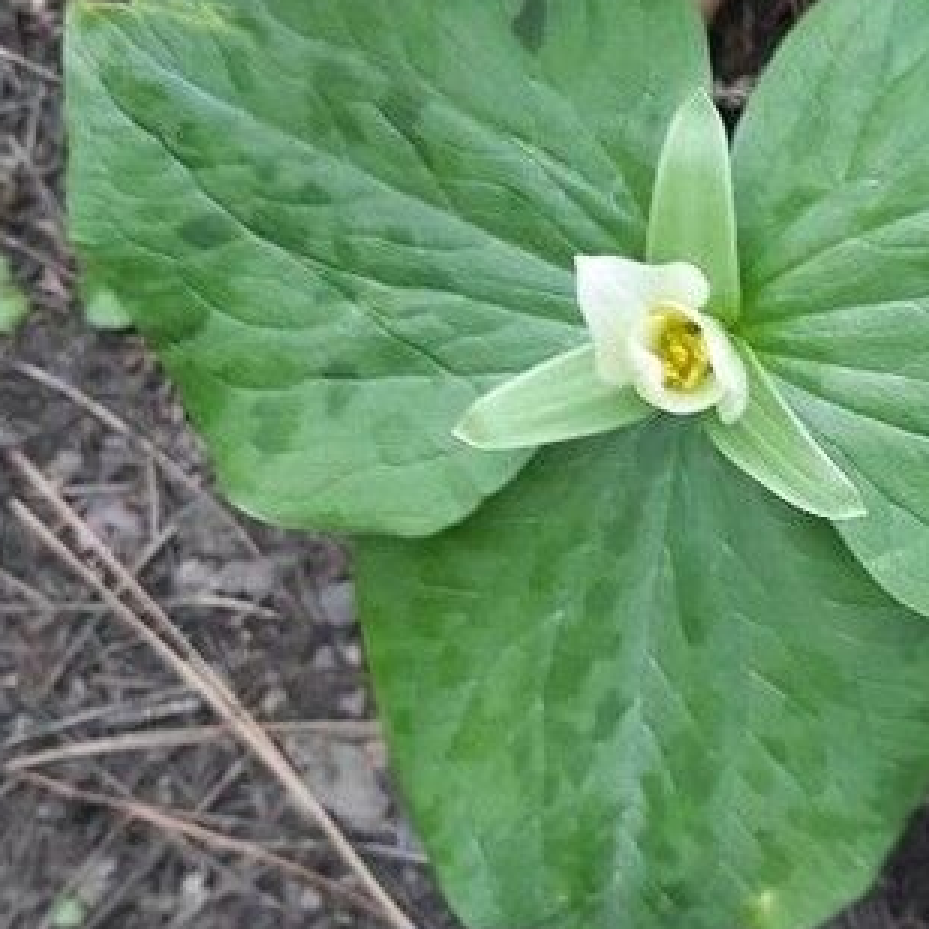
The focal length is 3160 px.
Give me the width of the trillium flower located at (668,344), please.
6.2 centimetres
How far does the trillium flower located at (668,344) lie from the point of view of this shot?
52.4 centimetres
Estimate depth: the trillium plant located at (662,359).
52.3 centimetres
